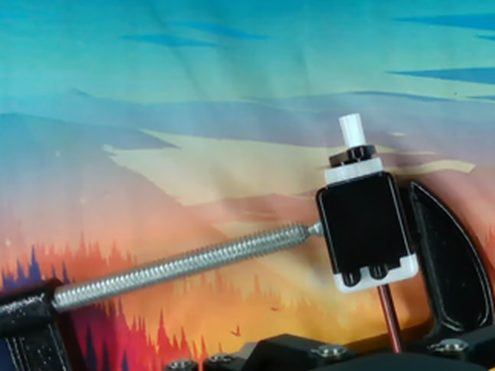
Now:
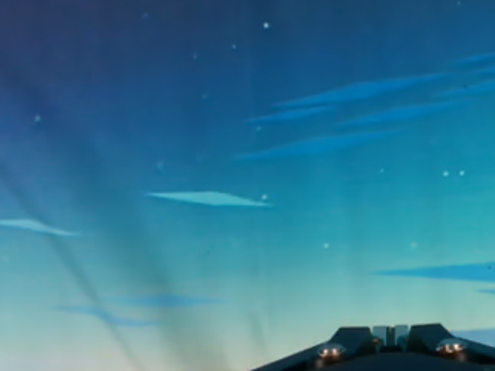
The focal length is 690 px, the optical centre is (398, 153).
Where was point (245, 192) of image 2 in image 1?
out of view
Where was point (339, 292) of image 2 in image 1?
[365, 32]
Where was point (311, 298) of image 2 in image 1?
[342, 37]
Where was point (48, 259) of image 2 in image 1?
out of view
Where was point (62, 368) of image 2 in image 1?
[127, 88]
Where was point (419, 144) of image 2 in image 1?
out of view
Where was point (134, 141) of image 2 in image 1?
out of view
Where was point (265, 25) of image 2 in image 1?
out of view
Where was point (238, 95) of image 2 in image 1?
out of view
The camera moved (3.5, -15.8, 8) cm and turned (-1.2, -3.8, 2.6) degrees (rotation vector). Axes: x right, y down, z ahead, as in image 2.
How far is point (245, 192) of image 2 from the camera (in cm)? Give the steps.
In image 1: out of view, so can't triangulate
Depth ≈ 36.1 cm
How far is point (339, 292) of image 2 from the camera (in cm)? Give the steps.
In image 1: (365, 32)
Lens distortion: small
Without the rotation = (365, 32) rotated by (1.2, 3.8, -2.6) degrees = (405, 18)
Shift in y = 18 - 292 = -274 px
Pixels from centre = 18 - 153 = -135 px
Depth = (focal length * move down - pixels from centre * move ahead) / shift = (690 * (-15.8) - (-135) * 8) / (-274) = (-10902 - (-1080)) / (-274) = -9822 / (-274) = 35.8 cm
